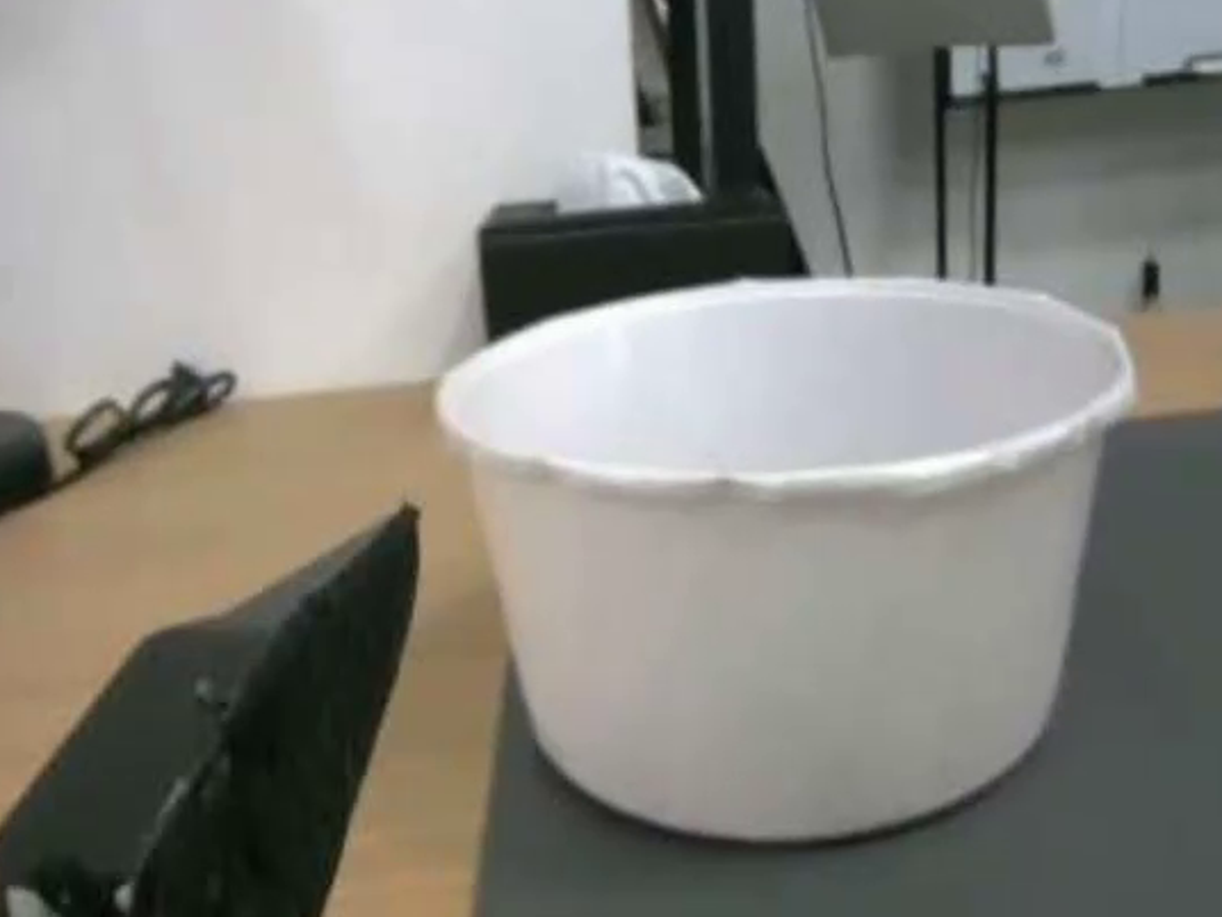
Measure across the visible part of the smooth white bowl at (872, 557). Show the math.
Real size ≈ 17.2 cm
Edges: (495, 573), (1080, 549)
Size in pixels = √((1080 - 495)² + (573 - 549)²) = 585 px
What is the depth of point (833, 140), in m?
2.936
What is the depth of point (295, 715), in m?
0.097
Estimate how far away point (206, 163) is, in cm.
76.0
